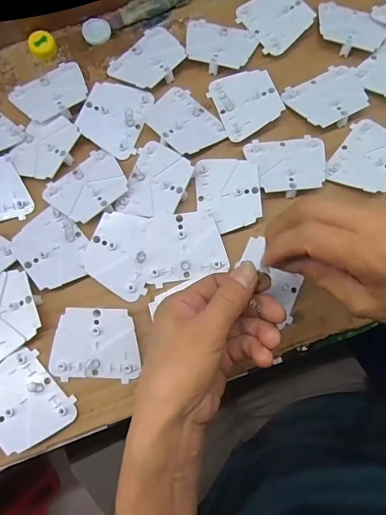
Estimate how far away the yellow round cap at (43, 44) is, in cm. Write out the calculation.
Edge pixels: (27, 44), (56, 44)
True size: about 3.4 cm
Size in pixels = 56 - 27 = 29 px
Focal length: about 380 px
Depth = focal length * true size / size in pixels = 380 * 3.4 / 29 = 44.6 cm
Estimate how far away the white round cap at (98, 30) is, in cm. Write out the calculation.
Edge pixels: (81, 31), (111, 31)
True size: about 3.5 cm
Size in pixels = 111 - 81 = 30 px
Depth = focal length * true size / size in pixels = 380 * 3.5 / 30 = 44.3 cm
